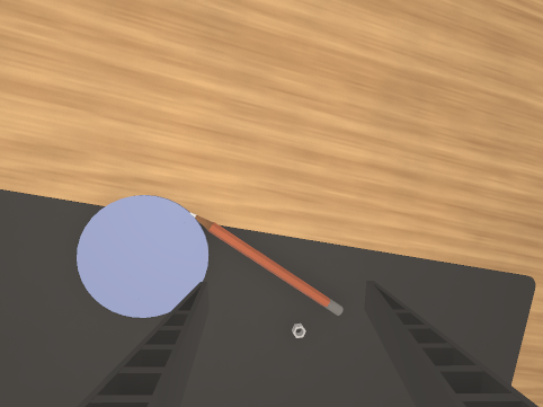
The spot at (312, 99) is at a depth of 225 mm.
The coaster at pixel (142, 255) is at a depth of 207 mm.
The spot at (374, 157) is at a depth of 239 mm.
